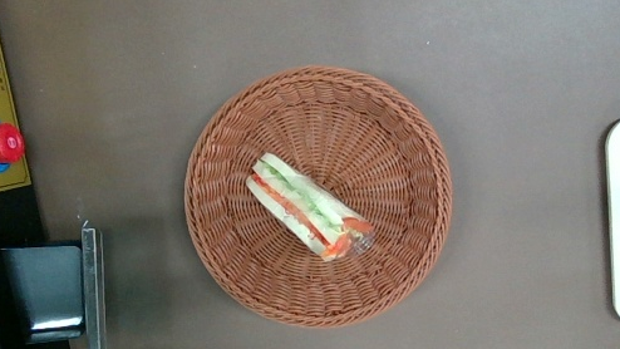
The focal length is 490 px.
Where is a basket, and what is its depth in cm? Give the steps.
Location: (402, 134)
Opposite edges: (185, 188), (450, 205)
Size in pixels = √((450 − 185)² + (205 − 188)²) = 266 px
Actual size ≈ 29.1 cm
Depth = focal length × actual size / size in pixels = 490 × 29.1 / 266 = 53.6 cm
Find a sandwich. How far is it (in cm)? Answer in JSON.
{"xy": [308, 206], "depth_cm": 48.7}
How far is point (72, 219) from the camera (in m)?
0.596
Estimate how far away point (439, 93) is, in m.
0.562
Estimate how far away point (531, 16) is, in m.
0.543
